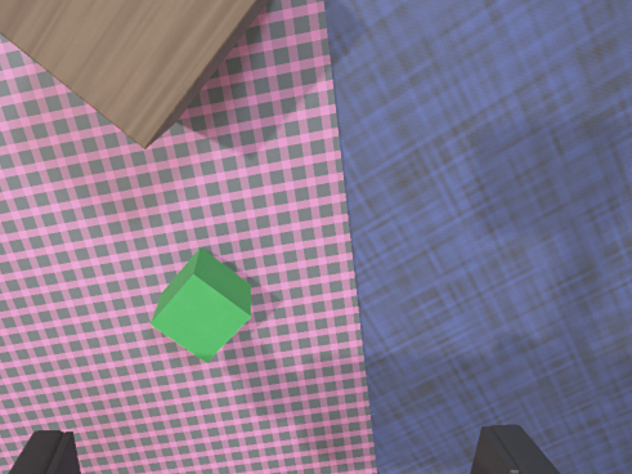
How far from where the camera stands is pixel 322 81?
0.603 ft

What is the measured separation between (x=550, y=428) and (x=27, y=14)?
283mm

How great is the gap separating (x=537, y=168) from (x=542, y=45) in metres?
0.046

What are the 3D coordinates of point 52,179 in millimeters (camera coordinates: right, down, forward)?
(-107, -23, 181)

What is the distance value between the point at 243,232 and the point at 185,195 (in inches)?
1.13

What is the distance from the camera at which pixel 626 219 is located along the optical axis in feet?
0.733

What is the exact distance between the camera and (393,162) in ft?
0.659

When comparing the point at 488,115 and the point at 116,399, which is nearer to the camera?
the point at 488,115

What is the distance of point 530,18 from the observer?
0.622 feet

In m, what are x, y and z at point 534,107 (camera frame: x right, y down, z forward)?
(0.081, -0.049, 0.201)

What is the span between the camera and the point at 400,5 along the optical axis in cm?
18.1

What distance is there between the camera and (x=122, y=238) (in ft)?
0.634

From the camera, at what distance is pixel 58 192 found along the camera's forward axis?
18.3 centimetres

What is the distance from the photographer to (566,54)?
0.196 metres

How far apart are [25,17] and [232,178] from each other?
0.309 ft
